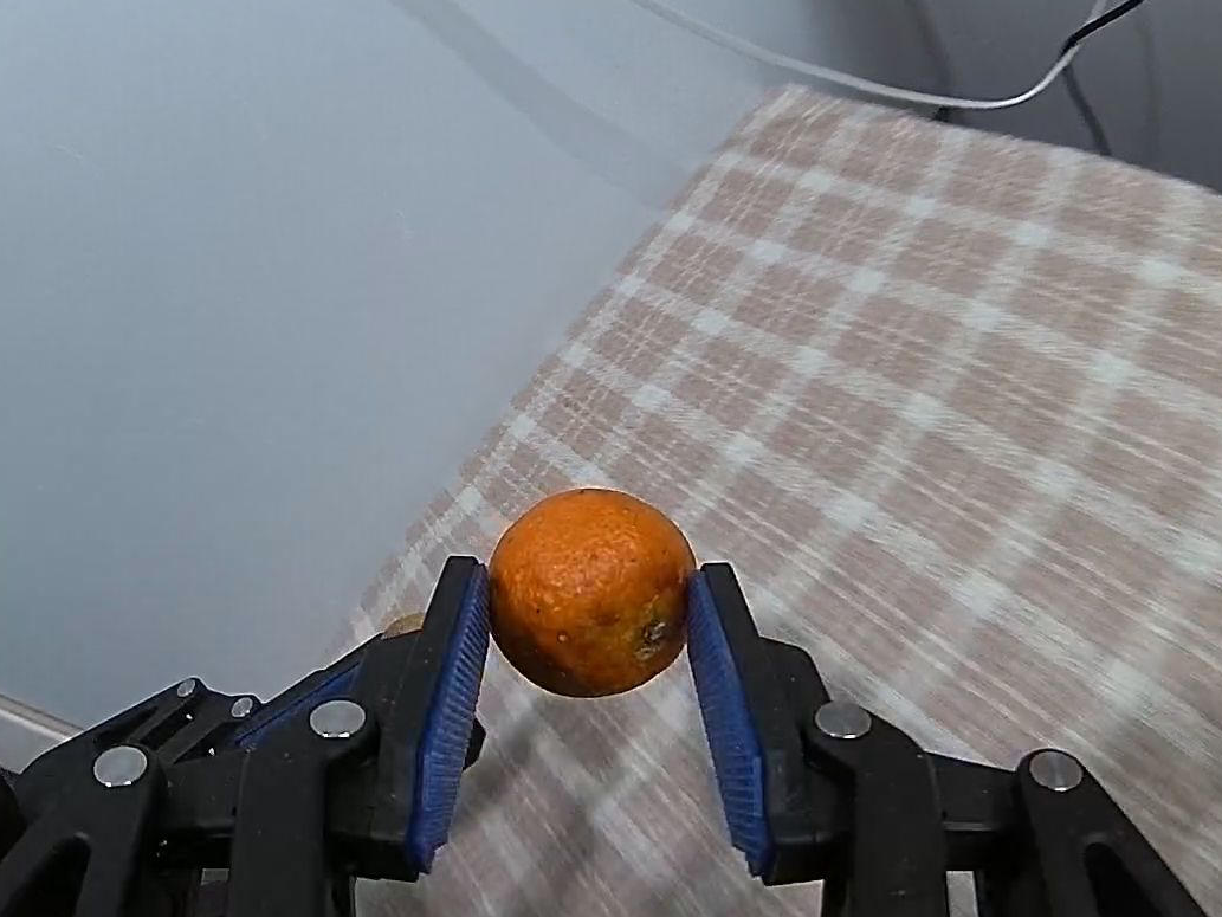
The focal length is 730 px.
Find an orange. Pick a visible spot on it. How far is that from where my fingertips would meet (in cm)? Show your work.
Where the fingertips would meet: pixel (586, 598), depth ≈ 12.9 cm
Orange: pixel (590, 570), depth ≈ 11.8 cm
Ahead = object depth − fingertip depth = 11.8 − 12.9 = -1.1 cm
Right of the fingertips ≈ 0.1 cm
Down from the fingertips ≈ -0.8 cm
Distance = √(ahead² + right² + down²) = √((-1.1)² + 0.1² + (-0.8)²) = 1.4 cm
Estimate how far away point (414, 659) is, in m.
0.092
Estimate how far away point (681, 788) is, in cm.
18.3
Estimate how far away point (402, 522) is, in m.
0.336
